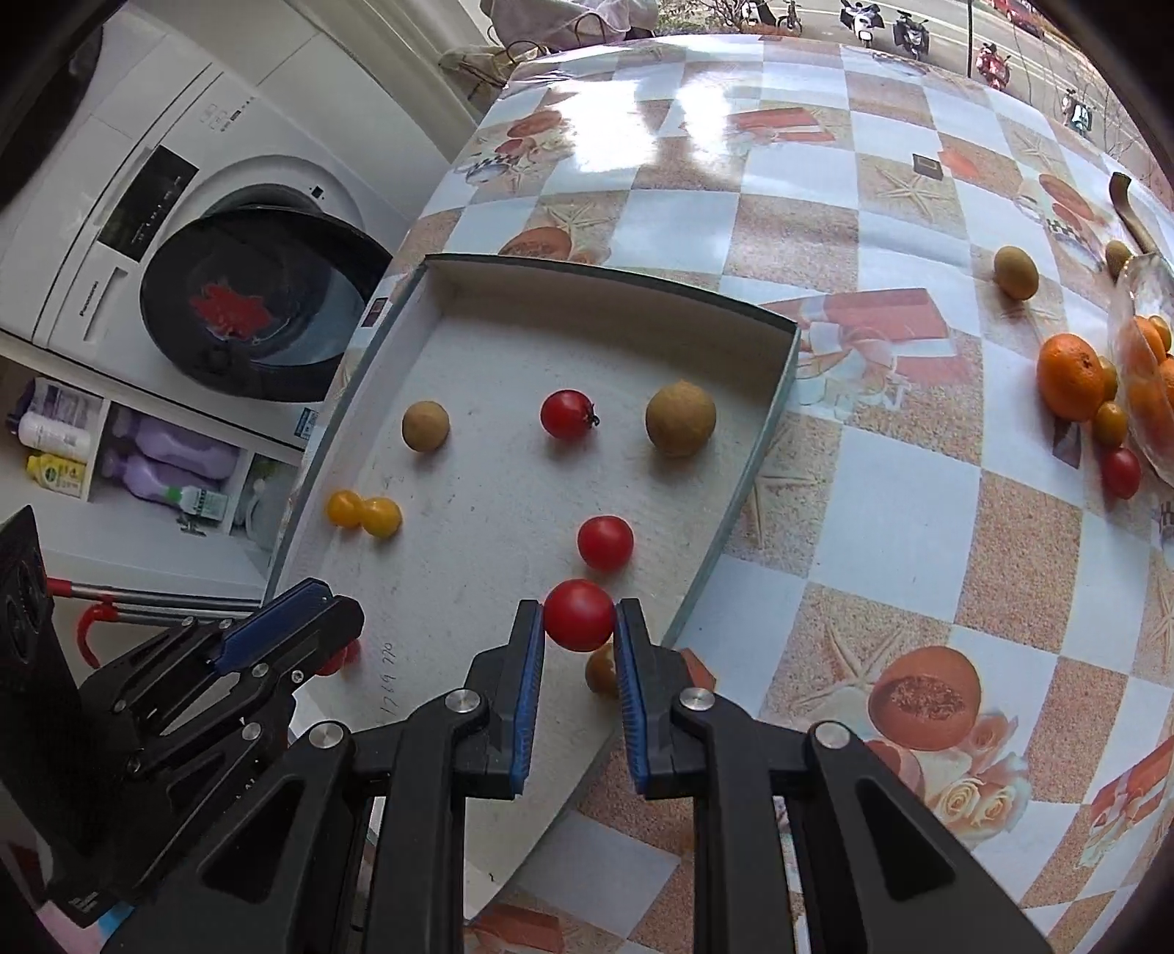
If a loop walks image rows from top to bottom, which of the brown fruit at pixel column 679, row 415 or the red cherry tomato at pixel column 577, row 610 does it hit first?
The brown fruit.
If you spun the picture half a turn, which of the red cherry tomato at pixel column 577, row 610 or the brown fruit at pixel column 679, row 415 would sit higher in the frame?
The red cherry tomato.
